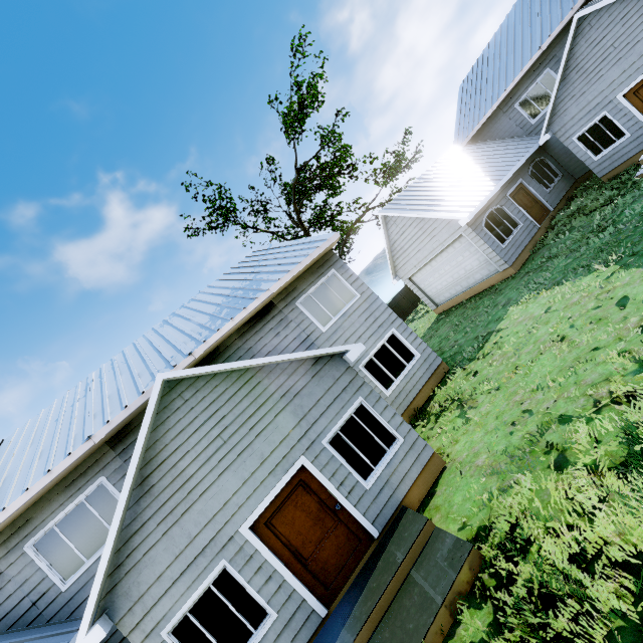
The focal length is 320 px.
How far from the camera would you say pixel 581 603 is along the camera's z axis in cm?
376

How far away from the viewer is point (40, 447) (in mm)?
8953

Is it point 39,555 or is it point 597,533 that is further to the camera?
point 39,555

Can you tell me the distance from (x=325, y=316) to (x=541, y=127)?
52.9ft

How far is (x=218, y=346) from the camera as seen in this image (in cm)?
979

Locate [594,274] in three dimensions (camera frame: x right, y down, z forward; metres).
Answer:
(7.60, -1.30, 8.95)

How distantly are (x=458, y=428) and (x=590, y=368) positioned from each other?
3183 millimetres

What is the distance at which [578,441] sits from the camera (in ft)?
17.3

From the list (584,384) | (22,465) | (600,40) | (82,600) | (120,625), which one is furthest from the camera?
(600,40)

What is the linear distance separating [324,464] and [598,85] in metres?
16.9

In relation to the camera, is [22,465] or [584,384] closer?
[584,384]

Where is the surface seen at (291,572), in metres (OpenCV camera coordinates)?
(-0.56, 4.71, 6.05)

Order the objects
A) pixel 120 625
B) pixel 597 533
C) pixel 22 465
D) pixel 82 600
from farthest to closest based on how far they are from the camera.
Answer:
1. pixel 22 465
2. pixel 82 600
3. pixel 120 625
4. pixel 597 533

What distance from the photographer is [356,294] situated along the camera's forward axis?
11.5 m

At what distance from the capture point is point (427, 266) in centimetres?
1777

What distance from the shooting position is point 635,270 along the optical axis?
7621 mm

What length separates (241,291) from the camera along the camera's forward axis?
450 inches

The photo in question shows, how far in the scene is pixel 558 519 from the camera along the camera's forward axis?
180 inches

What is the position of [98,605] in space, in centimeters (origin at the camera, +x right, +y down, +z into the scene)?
(-361, 461, 522)

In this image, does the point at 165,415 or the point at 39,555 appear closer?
the point at 165,415

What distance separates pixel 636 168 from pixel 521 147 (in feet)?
17.1

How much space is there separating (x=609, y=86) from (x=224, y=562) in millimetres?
19282

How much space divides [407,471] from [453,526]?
1.41 m
